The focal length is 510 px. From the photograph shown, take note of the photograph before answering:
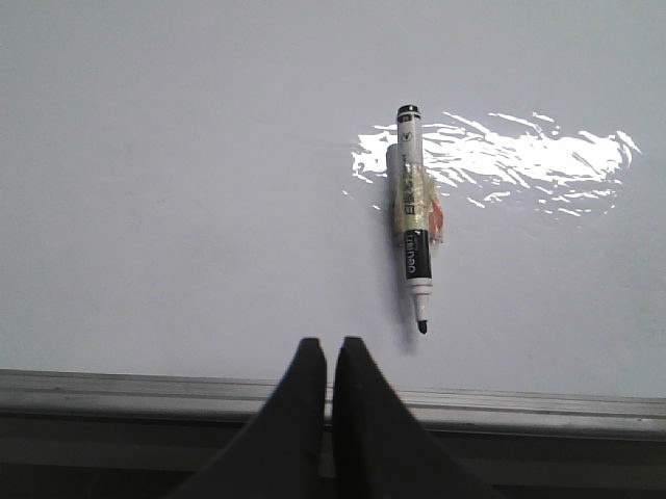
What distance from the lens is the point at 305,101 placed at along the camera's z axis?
343mm

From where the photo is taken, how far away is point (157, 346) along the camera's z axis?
285 millimetres

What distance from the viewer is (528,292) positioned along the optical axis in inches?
12.01

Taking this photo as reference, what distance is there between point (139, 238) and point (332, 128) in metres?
0.139

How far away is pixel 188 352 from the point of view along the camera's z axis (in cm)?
28.4

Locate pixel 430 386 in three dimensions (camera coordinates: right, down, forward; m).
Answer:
(0.053, 0.087, 0.285)

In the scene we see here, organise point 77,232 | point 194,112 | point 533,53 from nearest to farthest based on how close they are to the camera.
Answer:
point 77,232 < point 194,112 < point 533,53

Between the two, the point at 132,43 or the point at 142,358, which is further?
the point at 132,43

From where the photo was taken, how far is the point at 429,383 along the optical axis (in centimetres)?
28.5

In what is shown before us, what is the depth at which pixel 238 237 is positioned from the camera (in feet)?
1.012

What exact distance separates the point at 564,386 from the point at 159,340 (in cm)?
22.6

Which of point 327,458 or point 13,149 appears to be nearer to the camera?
point 327,458

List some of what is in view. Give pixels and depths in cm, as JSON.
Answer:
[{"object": "uncapped black-and-white marker", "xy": [413, 230], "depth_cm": 28.9}]

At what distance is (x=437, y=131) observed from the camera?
0.340 metres

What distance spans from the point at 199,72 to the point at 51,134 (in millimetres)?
101

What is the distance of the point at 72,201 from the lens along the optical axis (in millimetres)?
311

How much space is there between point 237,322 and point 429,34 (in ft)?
0.784

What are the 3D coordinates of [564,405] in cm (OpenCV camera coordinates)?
(12.6, 9.7, 28.3)
